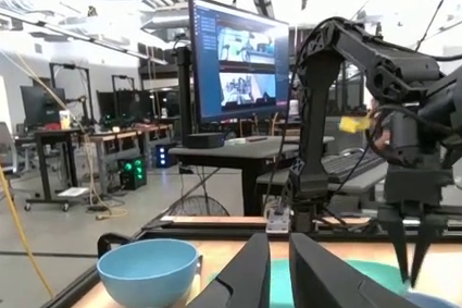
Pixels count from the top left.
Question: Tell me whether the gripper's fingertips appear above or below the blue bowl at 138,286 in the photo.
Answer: above

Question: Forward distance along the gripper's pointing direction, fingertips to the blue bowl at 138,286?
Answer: roughly 0.305 meters

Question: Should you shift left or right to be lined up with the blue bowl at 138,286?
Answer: left

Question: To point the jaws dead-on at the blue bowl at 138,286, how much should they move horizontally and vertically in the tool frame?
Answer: 0.152 meters left and 0.240 meters down

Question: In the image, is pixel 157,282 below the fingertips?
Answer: yes

